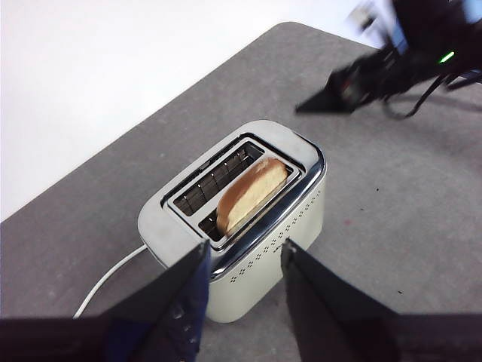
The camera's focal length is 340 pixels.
Horizontal side of the bread where the fingertips appear: left
The photo shows the bread, relative to the toaster, on the right.
